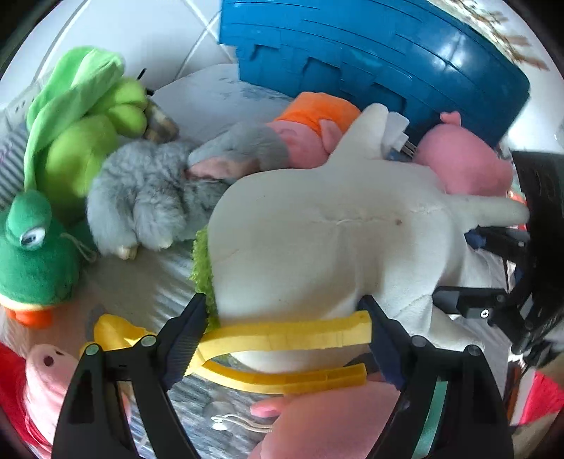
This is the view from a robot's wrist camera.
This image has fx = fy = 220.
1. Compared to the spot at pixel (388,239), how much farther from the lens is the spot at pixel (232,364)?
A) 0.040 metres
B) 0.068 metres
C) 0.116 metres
A)
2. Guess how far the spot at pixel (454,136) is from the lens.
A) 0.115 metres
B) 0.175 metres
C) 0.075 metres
B)
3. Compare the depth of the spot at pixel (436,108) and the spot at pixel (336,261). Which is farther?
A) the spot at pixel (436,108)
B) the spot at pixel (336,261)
A)
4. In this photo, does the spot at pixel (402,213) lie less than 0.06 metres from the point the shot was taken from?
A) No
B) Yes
A)
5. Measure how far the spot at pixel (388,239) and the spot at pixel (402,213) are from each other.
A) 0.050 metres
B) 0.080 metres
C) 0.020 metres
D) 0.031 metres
C)
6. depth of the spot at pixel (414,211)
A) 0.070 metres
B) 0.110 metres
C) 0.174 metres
B)
